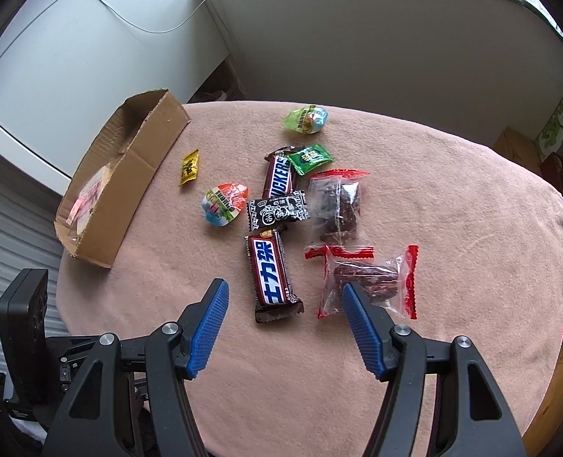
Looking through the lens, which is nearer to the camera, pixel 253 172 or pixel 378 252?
pixel 378 252

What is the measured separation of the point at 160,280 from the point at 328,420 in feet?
0.700

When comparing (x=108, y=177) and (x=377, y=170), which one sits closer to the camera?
(x=377, y=170)

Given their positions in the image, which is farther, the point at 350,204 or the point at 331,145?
the point at 331,145

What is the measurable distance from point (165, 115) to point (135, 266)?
0.199 meters

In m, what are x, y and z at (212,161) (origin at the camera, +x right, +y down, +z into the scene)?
(-0.081, -0.079, 0.252)

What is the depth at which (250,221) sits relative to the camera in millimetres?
191

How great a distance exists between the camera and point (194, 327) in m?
0.077

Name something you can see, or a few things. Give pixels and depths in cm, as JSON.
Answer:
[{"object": "yellow candy", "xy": [189, 166], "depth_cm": 24.6}, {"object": "cardboard box", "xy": [116, 174], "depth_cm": 21.1}, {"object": "black candy", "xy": [279, 212], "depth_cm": 18.3}, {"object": "green packet", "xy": [309, 158], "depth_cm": 20.2}]

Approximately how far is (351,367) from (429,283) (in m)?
0.092

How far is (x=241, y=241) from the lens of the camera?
8.24 inches

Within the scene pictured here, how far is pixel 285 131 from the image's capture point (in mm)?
240

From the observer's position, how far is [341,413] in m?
0.134

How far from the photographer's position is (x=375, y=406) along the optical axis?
12.9cm

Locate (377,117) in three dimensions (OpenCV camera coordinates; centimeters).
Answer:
(10.7, -12.4, 21.7)

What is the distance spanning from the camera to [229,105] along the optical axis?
282 mm

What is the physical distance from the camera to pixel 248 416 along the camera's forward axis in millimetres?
150

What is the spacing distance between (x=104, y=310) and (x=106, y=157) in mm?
265
